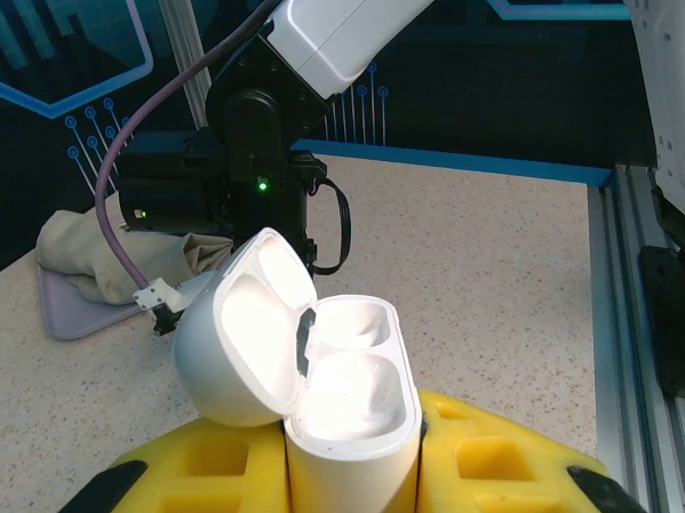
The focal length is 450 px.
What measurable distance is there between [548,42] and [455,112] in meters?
0.160

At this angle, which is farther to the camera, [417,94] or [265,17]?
[417,94]

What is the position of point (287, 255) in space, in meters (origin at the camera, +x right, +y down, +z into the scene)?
(-0.012, 0.000, 0.097)

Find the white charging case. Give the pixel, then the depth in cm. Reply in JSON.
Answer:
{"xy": [349, 408], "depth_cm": 7.0}

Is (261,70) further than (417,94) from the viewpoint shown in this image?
No

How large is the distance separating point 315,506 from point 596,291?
0.498 meters

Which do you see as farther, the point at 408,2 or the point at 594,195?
the point at 594,195

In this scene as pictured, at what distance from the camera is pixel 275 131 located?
25.7 cm

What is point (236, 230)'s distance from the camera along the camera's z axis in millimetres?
327

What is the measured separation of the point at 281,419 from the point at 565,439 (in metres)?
0.351

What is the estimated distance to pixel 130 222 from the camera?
31.2 centimetres

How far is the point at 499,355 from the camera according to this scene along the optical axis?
0.409m

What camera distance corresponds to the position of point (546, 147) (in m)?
0.683

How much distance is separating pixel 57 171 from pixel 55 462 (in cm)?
43.4

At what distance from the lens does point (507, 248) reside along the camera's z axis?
0.528 meters

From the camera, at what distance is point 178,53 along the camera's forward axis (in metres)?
0.795

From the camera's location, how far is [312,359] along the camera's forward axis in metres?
0.078

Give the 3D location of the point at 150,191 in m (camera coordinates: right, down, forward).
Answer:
(-0.131, -0.044, 0.303)
